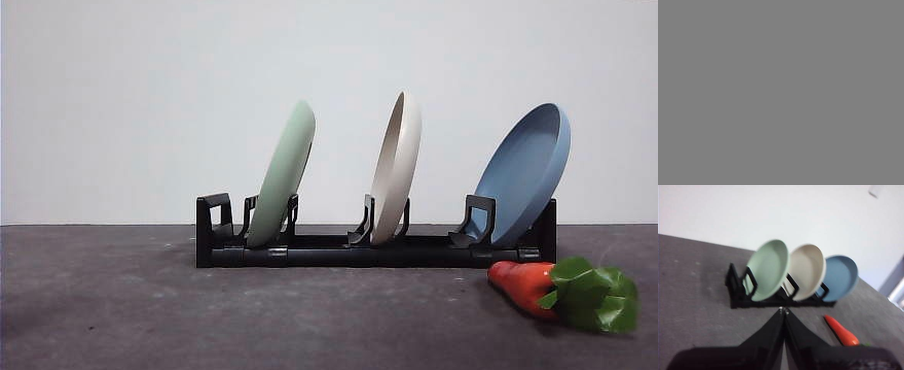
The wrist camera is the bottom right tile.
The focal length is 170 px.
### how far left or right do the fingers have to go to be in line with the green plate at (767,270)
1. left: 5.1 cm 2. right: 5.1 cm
1. left: 5.1 cm

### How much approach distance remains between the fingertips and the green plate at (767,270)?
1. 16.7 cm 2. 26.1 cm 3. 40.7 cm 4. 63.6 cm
3. 40.7 cm

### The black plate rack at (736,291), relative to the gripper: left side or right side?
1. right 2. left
2. left

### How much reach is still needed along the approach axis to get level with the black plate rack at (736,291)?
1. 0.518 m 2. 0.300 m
2. 0.300 m

